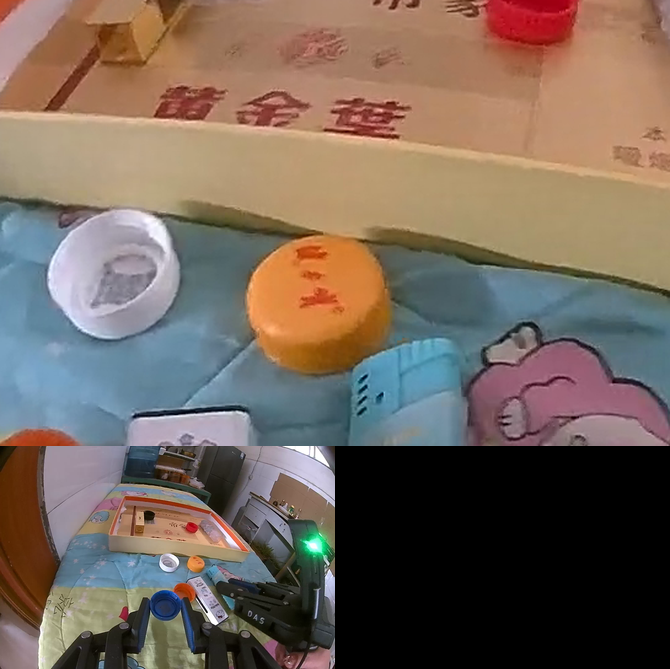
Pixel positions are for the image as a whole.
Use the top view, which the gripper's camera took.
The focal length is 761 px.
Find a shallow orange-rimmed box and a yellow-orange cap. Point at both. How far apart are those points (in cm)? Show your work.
Shallow orange-rimmed box: at (421, 233), depth ≈ 16.9 cm
Yellow-orange cap: at (318, 299), depth ≈ 15.4 cm
Offset across the image ≈ 2.6 cm
Depth offset = 16.9 − 15.4 = 1.5 cm
Distance = √(offset across the image² + depth offset²) = √(2.6² + 1.5²) = 3.0 cm
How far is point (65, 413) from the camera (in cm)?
15.1
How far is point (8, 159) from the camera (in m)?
0.176
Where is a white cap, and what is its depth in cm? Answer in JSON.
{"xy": [115, 270], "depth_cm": 17.1}
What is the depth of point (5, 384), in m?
0.156
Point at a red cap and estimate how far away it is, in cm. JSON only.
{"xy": [531, 3], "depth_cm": 22.9}
